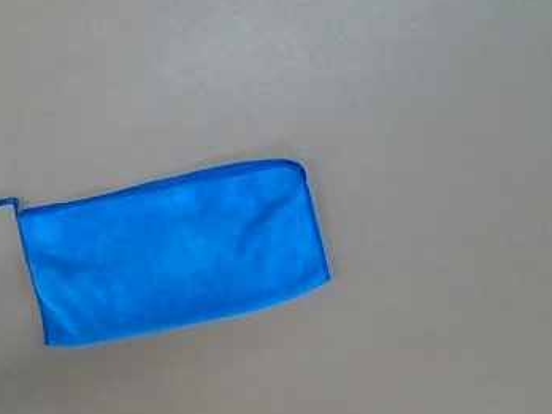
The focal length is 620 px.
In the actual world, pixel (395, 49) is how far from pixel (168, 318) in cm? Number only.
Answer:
34.5
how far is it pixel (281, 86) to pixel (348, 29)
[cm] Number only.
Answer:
8.3
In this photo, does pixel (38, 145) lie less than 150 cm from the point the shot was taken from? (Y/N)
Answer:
Y
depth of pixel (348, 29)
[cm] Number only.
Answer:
60.4
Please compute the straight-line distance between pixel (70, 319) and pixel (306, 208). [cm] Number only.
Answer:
26.5
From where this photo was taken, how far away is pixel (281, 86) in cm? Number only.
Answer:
60.4
